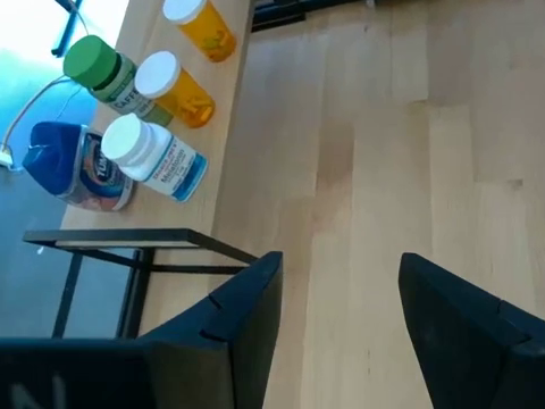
**Would you say the spot at (125, 293) is behind the spot at (522, 341), depth-wise, from the camera's view?**
Yes

**How long would a straight line from the spot at (489, 315) to the spot at (361, 366) be in cm?**
34.9

**Can you estimate how far the spot at (522, 341) is from the spot at (140, 120) in cm?**
29.2

**Is the spot at (133, 223) nearer the camera than the spot at (140, 120), or is it the reverse?**
spot at (140, 120)

**Compare the depth of the spot at (489, 315) and the spot at (28, 252); which is closer to the camera?**
spot at (489, 315)

